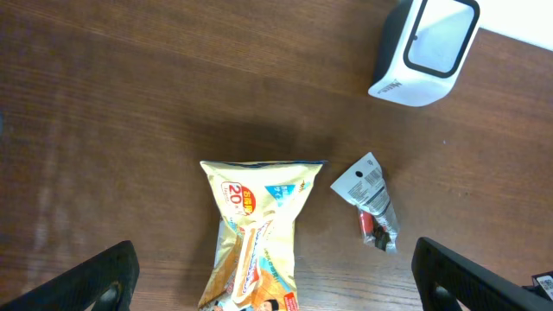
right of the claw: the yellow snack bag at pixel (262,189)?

no

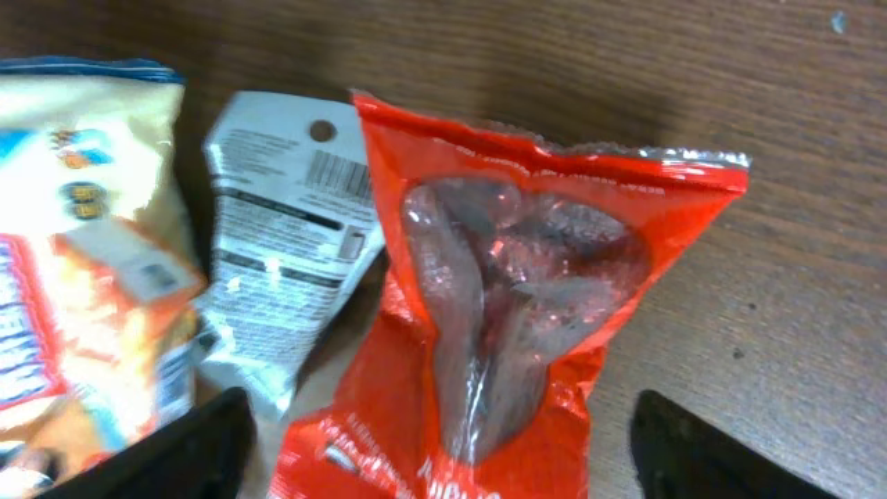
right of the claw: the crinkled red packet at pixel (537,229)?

yes

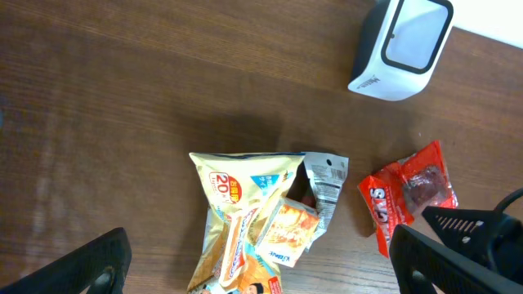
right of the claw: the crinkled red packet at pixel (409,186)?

yes

